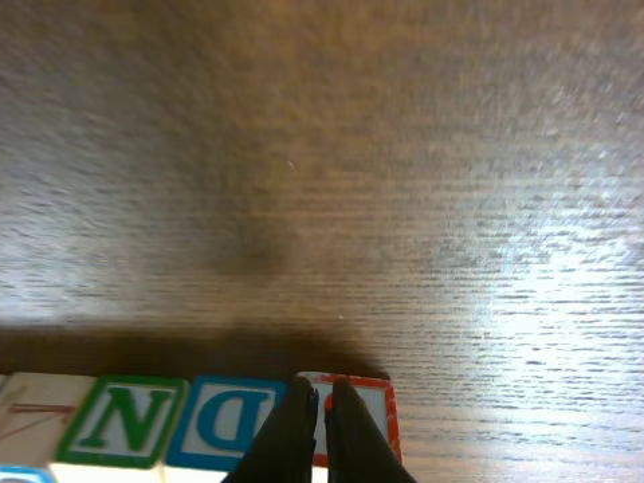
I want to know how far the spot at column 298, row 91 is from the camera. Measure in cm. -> It's about 8.6 cm away.
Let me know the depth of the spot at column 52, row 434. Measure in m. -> Its depth is about 0.120 m.
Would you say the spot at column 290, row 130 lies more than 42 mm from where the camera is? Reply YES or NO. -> YES
